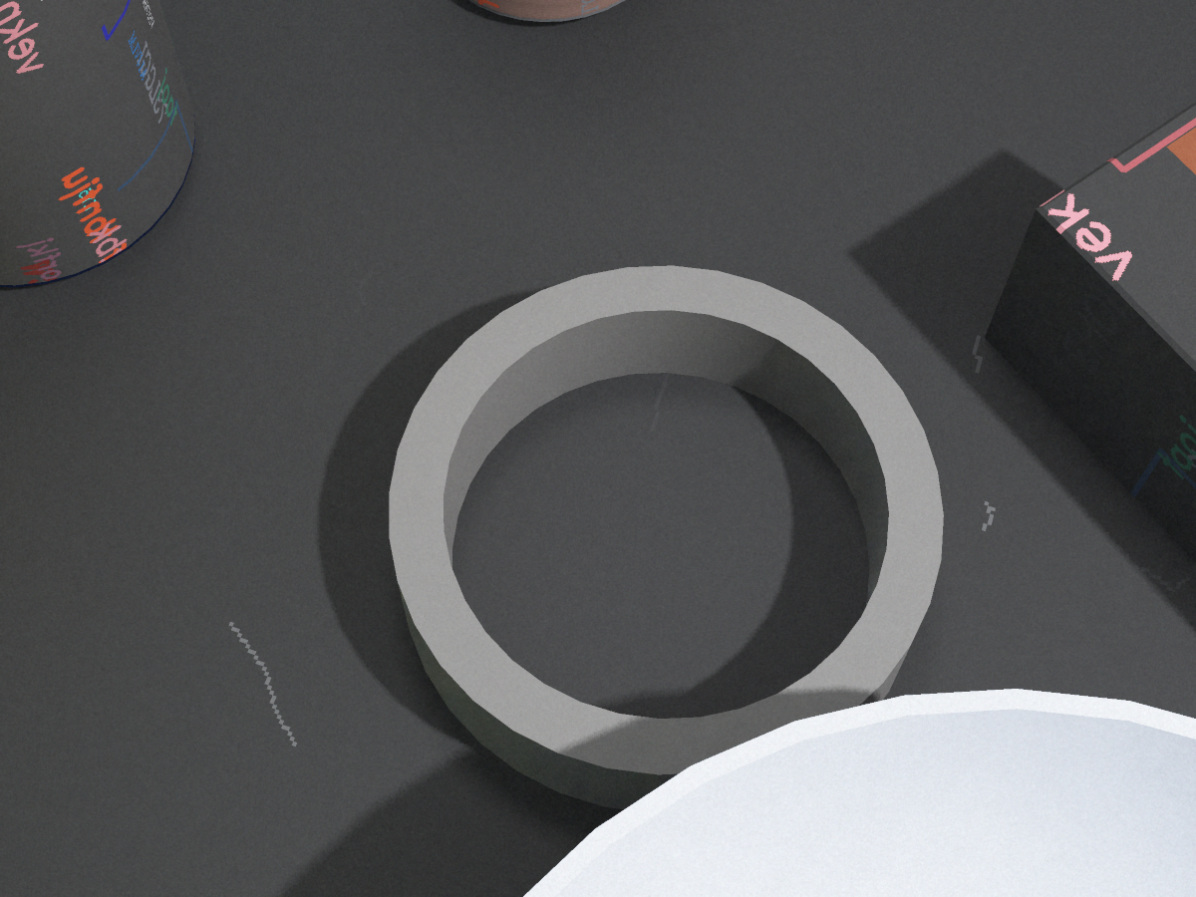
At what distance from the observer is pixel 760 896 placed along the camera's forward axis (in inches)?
11.19

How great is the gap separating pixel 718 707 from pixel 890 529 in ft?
0.145

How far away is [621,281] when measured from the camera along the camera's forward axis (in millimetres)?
339

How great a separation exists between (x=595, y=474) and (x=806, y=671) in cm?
5.3

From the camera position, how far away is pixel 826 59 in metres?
0.391

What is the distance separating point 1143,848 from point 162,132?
215 millimetres

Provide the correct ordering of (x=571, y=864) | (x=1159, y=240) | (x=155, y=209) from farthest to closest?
(x=155, y=209), (x=1159, y=240), (x=571, y=864)

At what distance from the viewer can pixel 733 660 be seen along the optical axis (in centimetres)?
33.4

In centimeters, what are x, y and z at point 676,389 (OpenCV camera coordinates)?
(1.5, -1.1, 35.7)

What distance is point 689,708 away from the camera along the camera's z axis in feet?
1.082

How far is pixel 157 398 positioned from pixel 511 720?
0.102 m

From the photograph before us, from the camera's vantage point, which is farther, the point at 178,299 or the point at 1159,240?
the point at 178,299

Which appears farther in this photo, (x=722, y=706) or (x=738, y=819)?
(x=722, y=706)

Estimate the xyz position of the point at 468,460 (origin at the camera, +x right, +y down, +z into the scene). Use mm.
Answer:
(-23, 2, 340)

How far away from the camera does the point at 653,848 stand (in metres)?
0.267

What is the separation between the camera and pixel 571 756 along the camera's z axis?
0.301 m

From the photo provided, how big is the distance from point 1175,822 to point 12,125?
0.718ft

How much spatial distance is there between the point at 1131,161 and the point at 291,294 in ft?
0.519

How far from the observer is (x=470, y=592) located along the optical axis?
33.9 cm

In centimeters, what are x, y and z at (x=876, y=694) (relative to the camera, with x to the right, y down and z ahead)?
(4.6, 4.1, 31.1)

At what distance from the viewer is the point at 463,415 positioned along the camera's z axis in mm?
327

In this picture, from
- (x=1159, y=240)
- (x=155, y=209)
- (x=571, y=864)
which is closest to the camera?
(x=571, y=864)
